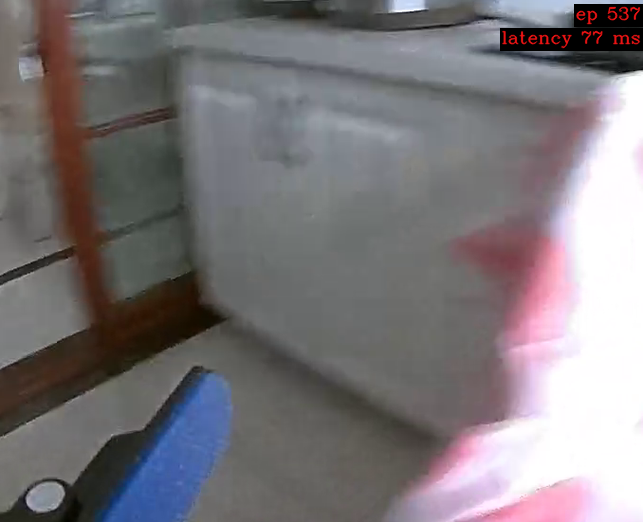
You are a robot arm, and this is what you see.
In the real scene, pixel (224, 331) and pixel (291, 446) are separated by 47.1cm, point to point.
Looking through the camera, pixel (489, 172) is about 75.0cm away.
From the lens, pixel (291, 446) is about 119.3cm away.
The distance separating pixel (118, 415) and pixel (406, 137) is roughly 94.1cm.
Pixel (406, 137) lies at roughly 83.4cm from the camera.
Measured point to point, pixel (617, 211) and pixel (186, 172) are 123.1cm apart.
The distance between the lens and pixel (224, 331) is 157.5cm.
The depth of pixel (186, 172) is 138.9cm.
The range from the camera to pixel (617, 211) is 27.2cm.
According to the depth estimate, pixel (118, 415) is 129.5cm from the camera.
